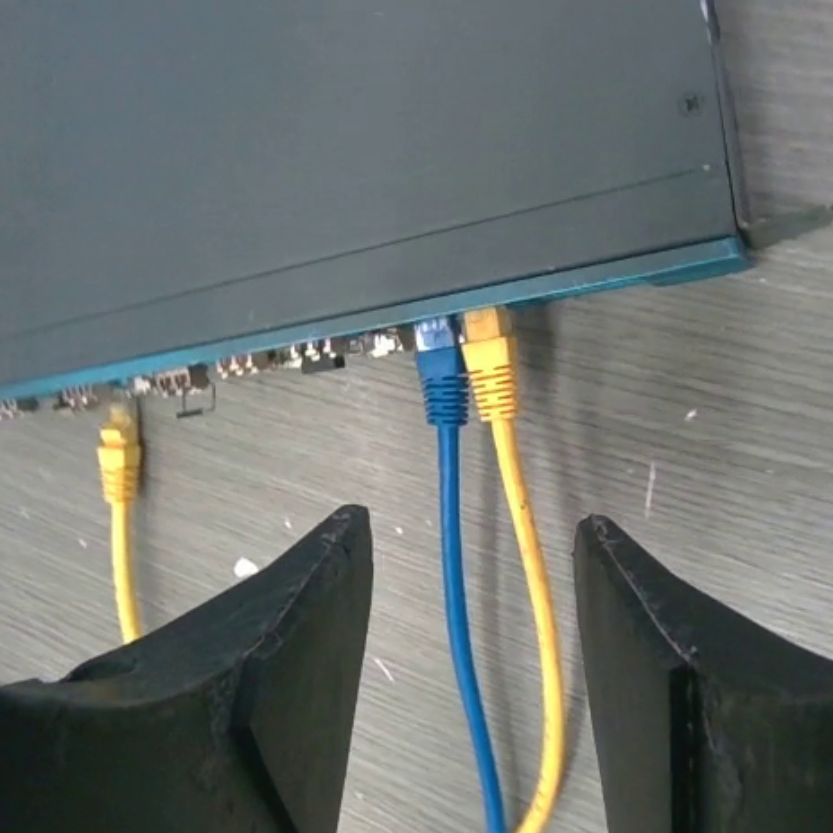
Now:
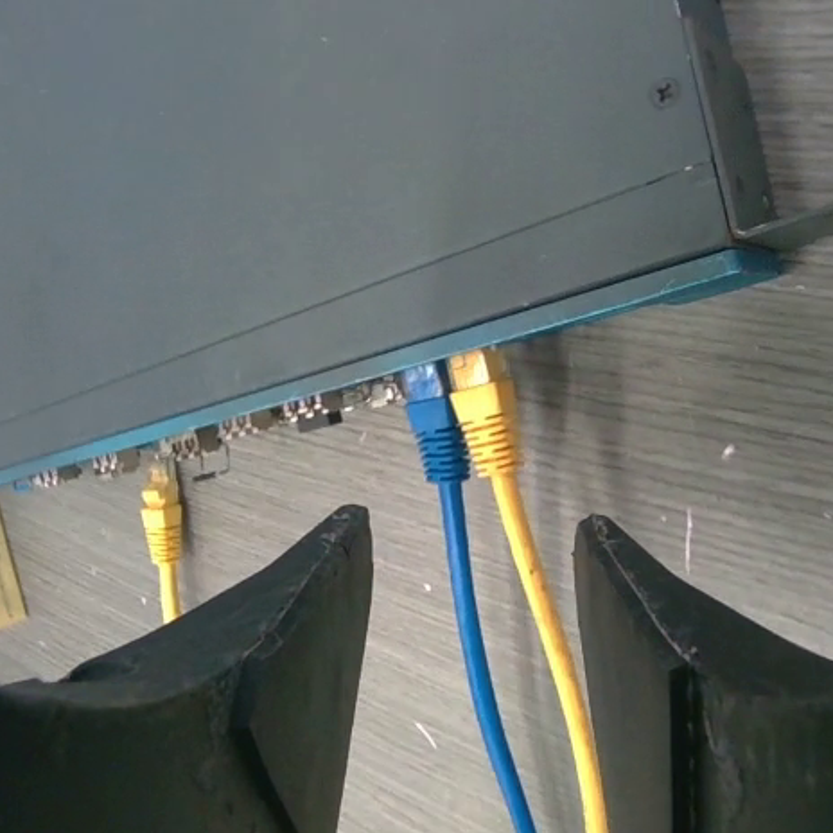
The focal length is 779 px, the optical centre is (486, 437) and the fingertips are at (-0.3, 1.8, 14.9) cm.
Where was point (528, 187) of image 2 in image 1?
[563, 168]
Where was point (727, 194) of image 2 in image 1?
[736, 192]
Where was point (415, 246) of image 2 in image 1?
[443, 210]
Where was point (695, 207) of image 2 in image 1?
[709, 199]
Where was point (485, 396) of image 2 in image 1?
[496, 348]
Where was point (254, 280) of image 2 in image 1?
[279, 226]
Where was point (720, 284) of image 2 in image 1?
[714, 267]
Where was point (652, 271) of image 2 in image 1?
[667, 249]
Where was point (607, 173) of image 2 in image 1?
[632, 164]
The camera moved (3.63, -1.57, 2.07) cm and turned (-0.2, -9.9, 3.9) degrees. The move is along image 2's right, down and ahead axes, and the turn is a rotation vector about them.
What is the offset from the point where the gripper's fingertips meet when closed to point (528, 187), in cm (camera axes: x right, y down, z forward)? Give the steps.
Same point in image 1: (563, 168)
Lens distortion: small
Corrected for the turn = (563, 168) rotated by (0.2, 9.9, -3.9) degrees = (683, 147)
Parallax in x = 683 - 528 = 155 px
Pixels from centre = 683 - 486 = 197 px
Depth = (focal length * move right - pixels from centre * move ahead) / parallax = (779 * 3.63 - 197 * 2.07) / 155 = (2827.77 - 407.79) / 155 = 2419.98 / 155 = 15.6 cm
Right of the camera = (x - centre x) * depth / focal length = (528 - 486) * 15.6 / 779 = 0.8 cm
Down from the camera = (y - centre y) * depth / focal length = (187 - 437) * 15.6 / 779 = -5.0 cm
From the fingertips = (right, down, depth) - fingertips = (0.8, -5.0, 15.6) - (-0.3, 1.8, 14.9) = (1.1, -6.8, 0.7) cm
Between the fingers? no
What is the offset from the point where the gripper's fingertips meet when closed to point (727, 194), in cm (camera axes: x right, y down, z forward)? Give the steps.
Same point in image 1: (736, 192)
Lens distortion: small
Corrected for the turn = (736, 192) rotated by (0.2, 9.9, -3.9) degrees = (876, 148)
Parallax in x = 876 - 727 = 149 px
Pixels from centre = 876 - 486 = 390 px
Depth = (focal length * move right - pixels from centre * move ahead) / parallax = (779 * 3.63 - 390 * 2.07) / 149 = (2827.77 - 807.3) / 149 = 2020.47 / 149 = 13.6 cm
Right of the camera = (x - centre x) * depth / focal length = (727 - 486) * 13.6 / 779 = 4.2 cm
Down from the camera = (y - centre y) * depth / focal length = (194 - 437) * 13.6 / 779 = -4.2 cm
From the fingertips = (right, down, depth) - fingertips = (4.2, -4.2, 13.6) - (-0.3, 1.8, 14.9) = (4.5, -6.0, -1.3) cm
Between the fingers? no
